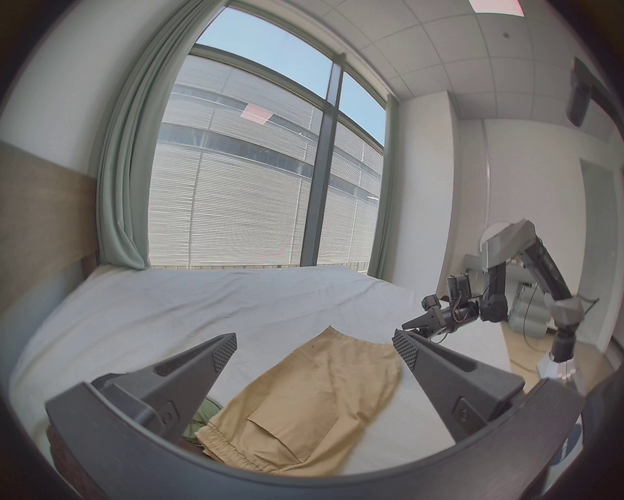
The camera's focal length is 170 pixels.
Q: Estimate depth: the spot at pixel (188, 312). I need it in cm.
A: 48.4
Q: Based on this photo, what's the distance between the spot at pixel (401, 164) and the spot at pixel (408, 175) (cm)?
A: 19.4
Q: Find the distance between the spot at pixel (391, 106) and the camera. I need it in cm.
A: 183.9
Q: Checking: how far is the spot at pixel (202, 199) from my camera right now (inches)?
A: 39.5
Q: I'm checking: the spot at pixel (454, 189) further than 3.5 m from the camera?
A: no
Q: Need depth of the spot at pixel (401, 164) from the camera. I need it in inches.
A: 76.2
